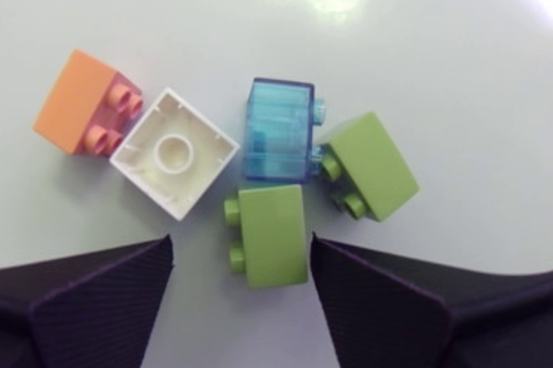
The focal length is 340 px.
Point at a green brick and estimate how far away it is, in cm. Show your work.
Pixel: (269, 233)
Edge pixels: (236, 240), (303, 233)
Size in the image = √((303 - 236)² + (240 - 233)²) = 67 px
True size ≈ 2.0 cm
Distance from the camera = focal length × true size / size in the image = 340 × 2.0 / 67 = 10.1 cm
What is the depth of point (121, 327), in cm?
7.1
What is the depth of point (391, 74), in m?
0.133
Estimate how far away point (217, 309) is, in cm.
12.9
